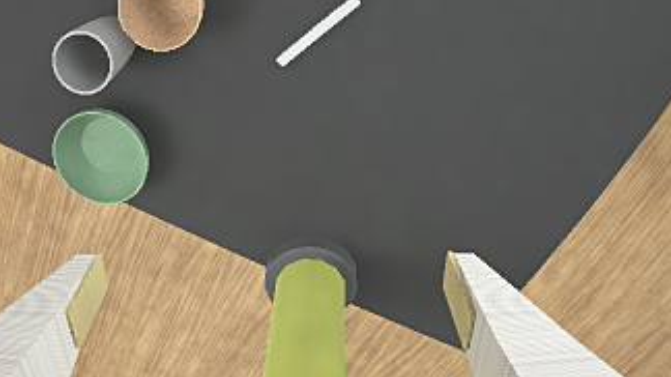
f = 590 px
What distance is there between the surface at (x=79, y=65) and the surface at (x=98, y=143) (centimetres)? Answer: 9
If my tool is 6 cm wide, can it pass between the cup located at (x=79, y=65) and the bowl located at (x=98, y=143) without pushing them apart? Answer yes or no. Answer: No.
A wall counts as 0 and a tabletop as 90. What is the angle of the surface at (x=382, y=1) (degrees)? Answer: 90
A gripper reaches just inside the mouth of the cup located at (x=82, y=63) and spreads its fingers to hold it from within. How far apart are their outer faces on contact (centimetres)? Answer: 5
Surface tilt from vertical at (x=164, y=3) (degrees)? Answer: 89
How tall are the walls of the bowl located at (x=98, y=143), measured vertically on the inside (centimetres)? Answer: 3
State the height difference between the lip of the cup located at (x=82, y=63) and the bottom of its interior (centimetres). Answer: 6
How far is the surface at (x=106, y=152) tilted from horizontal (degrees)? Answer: 0
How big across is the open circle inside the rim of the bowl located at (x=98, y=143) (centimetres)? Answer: 9
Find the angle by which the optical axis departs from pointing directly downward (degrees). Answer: 29
